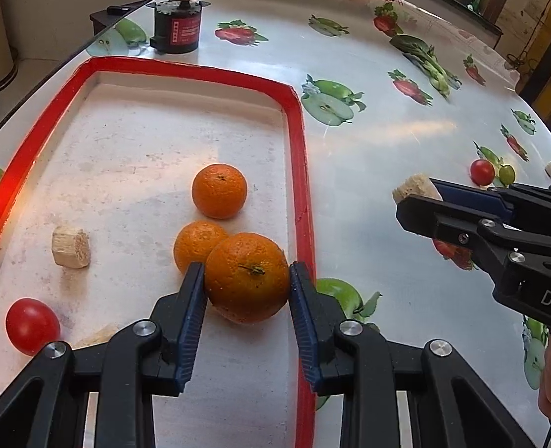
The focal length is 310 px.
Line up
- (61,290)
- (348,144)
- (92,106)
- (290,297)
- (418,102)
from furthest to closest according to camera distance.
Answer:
1. (418,102)
2. (348,144)
3. (92,106)
4. (61,290)
5. (290,297)

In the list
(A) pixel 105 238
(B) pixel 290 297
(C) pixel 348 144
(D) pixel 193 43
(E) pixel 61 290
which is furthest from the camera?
(D) pixel 193 43

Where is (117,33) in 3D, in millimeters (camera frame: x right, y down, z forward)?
(-184, -222, 272)

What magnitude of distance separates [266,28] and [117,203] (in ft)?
1.189

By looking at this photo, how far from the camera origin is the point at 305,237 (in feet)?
0.625

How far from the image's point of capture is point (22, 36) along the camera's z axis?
1.119 m

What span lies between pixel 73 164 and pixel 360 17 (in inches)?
23.70

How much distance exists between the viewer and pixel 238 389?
0.152 metres

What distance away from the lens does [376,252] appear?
0.742 ft

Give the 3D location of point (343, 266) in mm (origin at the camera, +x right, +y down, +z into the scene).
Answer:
(48, 31, 212)

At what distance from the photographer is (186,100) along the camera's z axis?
257mm

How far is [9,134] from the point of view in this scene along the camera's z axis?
6.59 inches

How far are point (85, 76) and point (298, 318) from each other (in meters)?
0.273

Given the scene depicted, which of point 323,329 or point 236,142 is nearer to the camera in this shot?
point 323,329

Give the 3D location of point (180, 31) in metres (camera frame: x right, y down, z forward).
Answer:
(-0.105, -0.216, 0.282)

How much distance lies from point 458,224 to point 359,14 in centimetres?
58.9

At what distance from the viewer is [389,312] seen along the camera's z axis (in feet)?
0.662

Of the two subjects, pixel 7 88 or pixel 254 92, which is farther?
pixel 7 88

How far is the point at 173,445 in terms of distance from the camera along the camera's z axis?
12.5 centimetres

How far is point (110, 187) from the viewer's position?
0.191m

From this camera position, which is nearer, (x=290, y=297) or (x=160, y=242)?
(x=290, y=297)

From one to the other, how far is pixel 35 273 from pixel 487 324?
1.158 feet

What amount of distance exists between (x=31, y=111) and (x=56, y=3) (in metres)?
1.662
